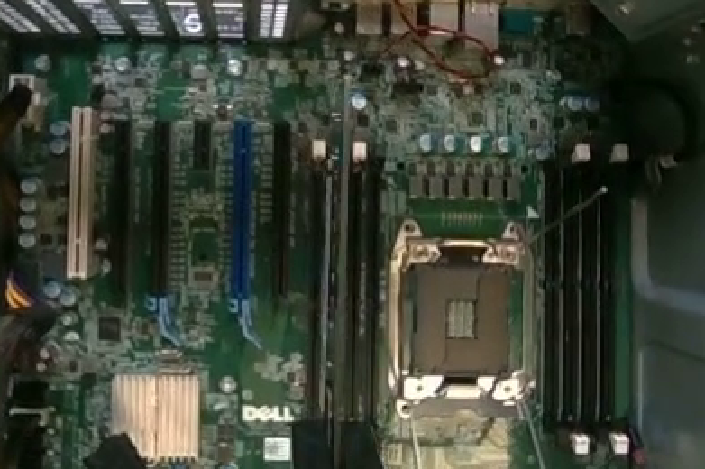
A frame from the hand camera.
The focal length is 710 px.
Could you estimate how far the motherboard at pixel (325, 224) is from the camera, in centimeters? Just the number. 37.0
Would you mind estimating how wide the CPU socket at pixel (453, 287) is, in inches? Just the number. 3.1
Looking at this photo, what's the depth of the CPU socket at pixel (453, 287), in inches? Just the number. 14.7
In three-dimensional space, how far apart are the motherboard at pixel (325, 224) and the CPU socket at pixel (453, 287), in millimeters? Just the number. 75
